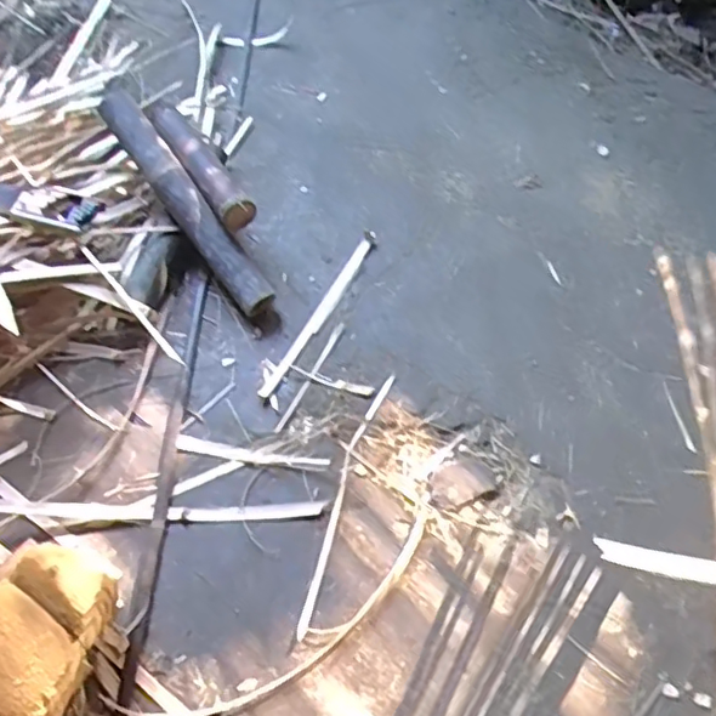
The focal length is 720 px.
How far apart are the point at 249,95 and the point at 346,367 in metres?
0.817

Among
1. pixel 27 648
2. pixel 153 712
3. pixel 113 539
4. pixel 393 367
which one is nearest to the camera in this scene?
pixel 27 648

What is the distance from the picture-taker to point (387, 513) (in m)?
1.261

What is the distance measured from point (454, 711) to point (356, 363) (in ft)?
2.088

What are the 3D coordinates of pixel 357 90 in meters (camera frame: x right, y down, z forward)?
(-0.002, -0.681, 1.835)

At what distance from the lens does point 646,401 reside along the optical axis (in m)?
1.368

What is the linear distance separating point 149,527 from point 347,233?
752 mm

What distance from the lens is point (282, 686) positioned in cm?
110.5

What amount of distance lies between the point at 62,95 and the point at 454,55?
95.2 centimetres

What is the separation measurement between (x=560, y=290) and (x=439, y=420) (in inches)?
15.45

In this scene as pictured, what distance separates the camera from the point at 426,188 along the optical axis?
165.2 cm

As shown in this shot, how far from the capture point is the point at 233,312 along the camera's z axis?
146.5 centimetres

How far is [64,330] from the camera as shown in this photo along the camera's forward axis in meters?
1.379

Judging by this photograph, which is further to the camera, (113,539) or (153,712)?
(113,539)

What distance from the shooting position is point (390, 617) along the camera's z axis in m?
1.160

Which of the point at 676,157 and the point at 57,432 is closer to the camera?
the point at 57,432

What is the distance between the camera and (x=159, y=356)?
1388 millimetres

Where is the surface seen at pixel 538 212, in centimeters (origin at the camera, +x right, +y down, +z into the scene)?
(40.6, -32.7, 162.4)

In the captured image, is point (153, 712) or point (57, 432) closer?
point (153, 712)

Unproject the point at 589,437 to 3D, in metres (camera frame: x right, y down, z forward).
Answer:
(0.428, 0.147, 1.335)

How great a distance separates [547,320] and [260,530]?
0.701 metres

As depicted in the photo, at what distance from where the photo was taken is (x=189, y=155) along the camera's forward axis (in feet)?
4.909

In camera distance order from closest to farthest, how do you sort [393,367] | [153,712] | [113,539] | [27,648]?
[27,648] → [153,712] → [113,539] → [393,367]
